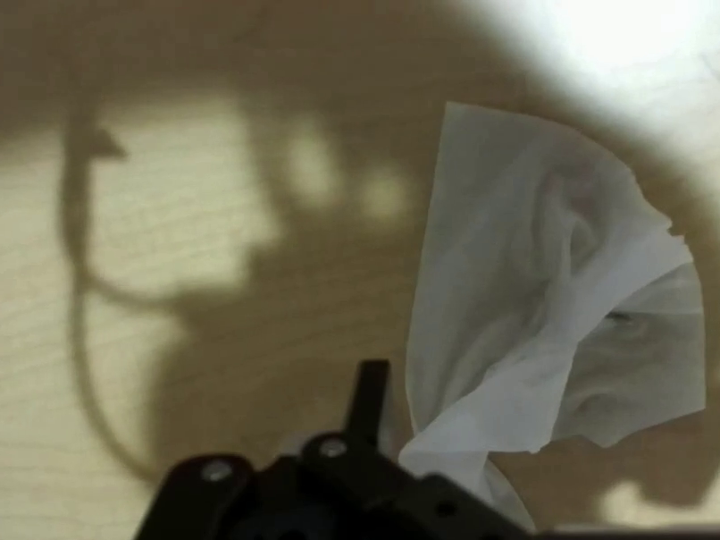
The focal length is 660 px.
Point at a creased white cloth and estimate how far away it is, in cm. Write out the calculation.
Position in the image: (556, 342)
Endpoints: (415, 301), (703, 348)
Size in pixels = √((703 − 415)² + (348 − 301)²) = 292 px
True size ≈ 10.2 cm
Depth = focal length × true size / size in pixels = 660 × 10.2 / 292 = 23.1 cm
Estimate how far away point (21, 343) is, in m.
0.254
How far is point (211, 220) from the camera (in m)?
0.234
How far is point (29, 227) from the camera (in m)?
0.241
